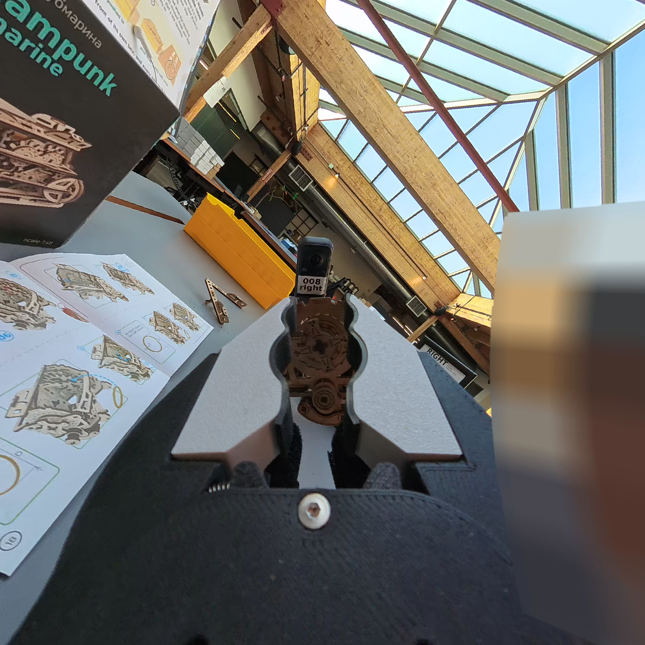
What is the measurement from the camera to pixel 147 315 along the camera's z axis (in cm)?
27.5

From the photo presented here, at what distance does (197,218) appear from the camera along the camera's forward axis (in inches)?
24.52

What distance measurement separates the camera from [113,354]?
198mm

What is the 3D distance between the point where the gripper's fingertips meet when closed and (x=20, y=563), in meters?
0.168

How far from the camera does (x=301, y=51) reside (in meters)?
3.765

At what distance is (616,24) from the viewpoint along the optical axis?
337.2cm

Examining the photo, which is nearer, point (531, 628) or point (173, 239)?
point (531, 628)

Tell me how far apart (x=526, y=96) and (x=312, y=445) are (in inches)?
270.43

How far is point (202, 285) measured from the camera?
46.8 centimetres

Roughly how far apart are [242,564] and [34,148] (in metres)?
0.265

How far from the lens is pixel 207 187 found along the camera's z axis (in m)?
3.383

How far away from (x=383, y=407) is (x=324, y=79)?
16.958 feet

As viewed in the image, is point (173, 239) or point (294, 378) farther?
point (173, 239)

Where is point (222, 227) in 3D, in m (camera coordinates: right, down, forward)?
(-0.232, -0.218, 0.625)

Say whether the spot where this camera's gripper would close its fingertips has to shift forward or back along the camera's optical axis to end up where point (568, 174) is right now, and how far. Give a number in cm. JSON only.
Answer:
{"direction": "forward", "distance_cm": 429.8}

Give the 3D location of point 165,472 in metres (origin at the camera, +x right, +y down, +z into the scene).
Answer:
(-0.035, 0.033, 0.060)

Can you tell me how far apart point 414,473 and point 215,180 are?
4.253 m

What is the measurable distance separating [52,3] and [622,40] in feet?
20.041

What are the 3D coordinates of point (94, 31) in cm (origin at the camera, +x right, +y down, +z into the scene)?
(-12.8, -16.3, 15.2)

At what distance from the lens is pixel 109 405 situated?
0.169m

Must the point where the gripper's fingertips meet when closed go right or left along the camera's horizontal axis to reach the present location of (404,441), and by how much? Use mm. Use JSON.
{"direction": "right", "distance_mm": 21}

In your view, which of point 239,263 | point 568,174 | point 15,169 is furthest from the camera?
point 568,174

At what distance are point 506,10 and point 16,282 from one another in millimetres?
6300

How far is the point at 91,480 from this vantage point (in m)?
0.144

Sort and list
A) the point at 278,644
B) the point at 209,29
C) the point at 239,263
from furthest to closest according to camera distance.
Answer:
the point at 239,263 > the point at 209,29 > the point at 278,644

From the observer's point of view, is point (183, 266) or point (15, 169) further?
point (183, 266)

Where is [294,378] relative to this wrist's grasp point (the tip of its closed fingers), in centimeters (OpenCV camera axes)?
(-1.5, 4.6, 0.2)
